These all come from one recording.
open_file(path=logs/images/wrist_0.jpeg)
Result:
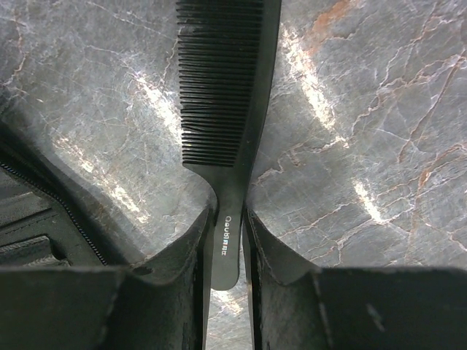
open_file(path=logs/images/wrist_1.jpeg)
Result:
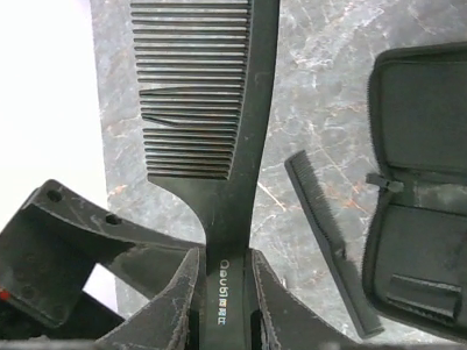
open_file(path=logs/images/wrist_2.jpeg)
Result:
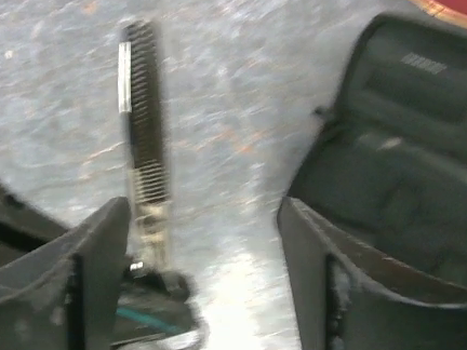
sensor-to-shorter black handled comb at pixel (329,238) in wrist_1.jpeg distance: 42.6 cm
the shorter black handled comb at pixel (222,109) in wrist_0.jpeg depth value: 11.8 cm
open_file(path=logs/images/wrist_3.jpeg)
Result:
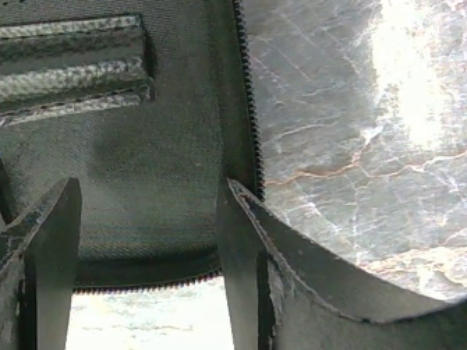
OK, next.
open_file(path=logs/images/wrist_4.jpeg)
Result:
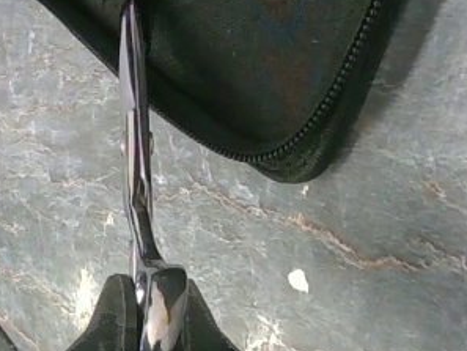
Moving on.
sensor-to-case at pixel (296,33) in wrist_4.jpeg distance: 14.9 cm
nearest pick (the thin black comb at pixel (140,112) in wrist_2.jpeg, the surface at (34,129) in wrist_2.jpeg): The thin black comb at pixel (140,112) in wrist_2.jpeg
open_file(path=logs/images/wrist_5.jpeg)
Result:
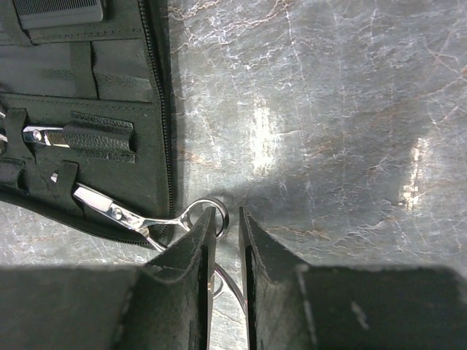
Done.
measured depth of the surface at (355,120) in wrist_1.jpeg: 39.9 cm
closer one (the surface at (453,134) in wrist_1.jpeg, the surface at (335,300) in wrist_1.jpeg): The surface at (453,134) in wrist_1.jpeg
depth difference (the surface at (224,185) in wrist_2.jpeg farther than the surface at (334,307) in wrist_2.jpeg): 31.3 cm
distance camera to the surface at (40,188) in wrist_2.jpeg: 47.3 cm
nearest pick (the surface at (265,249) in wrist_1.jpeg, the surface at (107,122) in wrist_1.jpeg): The surface at (265,249) in wrist_1.jpeg
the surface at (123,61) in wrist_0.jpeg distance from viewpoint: 11.0 cm
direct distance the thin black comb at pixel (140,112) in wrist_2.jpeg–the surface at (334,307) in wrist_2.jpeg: 7.5 cm
